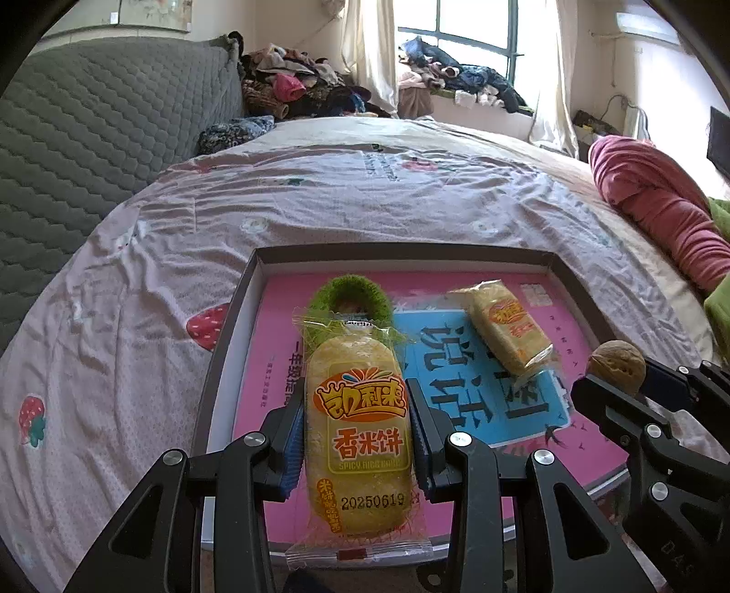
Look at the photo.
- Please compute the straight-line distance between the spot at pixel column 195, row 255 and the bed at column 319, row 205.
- ~16.4 cm
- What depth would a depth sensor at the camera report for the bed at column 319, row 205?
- ~33.7 cm
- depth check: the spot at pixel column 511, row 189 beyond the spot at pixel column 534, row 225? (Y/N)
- Y
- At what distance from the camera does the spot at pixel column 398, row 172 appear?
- ~44.6 cm
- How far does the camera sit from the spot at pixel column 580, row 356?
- ~18.8 cm
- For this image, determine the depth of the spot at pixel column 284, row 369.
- ~18.5 cm
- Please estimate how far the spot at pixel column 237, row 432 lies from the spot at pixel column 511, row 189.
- ~54.1 cm
